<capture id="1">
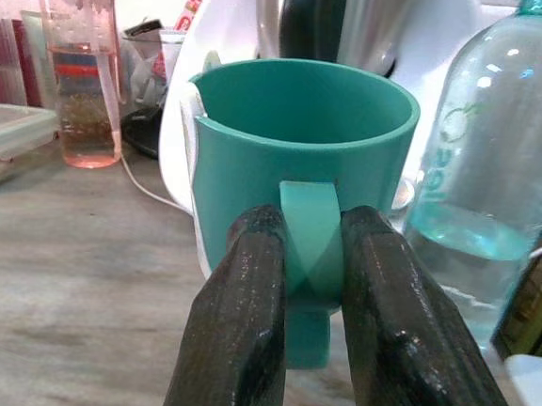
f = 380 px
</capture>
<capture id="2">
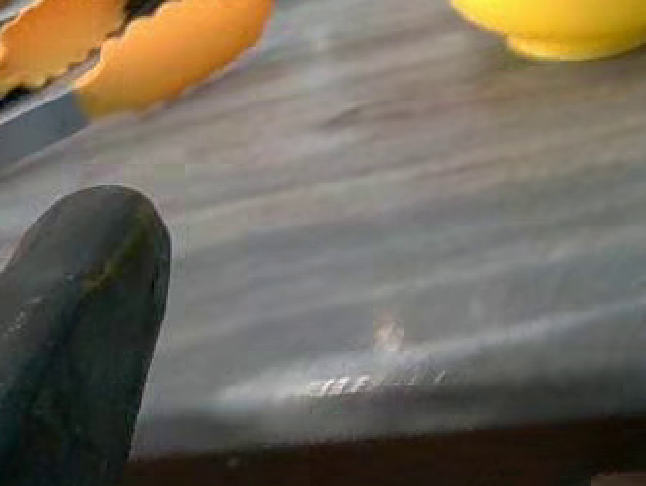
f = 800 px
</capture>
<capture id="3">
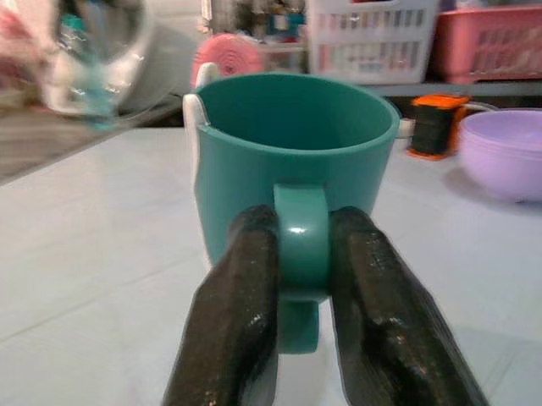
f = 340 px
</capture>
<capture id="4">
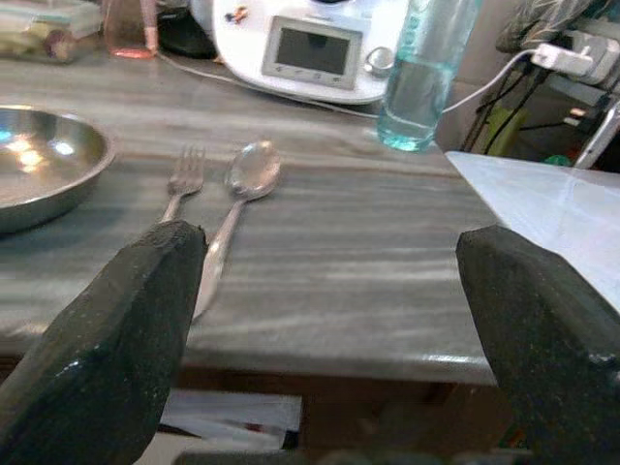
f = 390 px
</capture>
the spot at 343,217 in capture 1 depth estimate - 9.2 cm
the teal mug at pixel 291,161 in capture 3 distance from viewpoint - 9.6 cm
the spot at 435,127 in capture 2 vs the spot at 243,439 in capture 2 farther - The spot at 435,127 in capture 2
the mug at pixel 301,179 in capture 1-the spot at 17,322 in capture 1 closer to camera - The mug at pixel 301,179 in capture 1
